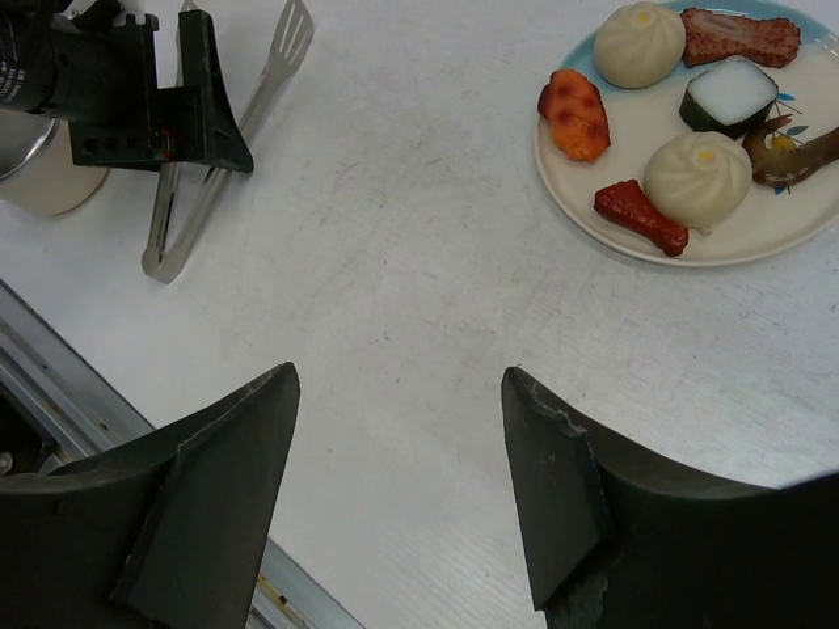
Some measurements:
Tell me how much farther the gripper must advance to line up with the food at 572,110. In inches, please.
9.8 in
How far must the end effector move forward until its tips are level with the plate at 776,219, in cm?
16.6 cm
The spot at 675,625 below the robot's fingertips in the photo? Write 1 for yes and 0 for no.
1
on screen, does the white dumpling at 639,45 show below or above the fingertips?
above
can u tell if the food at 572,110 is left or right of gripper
right
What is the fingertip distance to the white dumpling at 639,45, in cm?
31.5 cm
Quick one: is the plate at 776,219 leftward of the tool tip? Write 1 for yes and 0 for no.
0
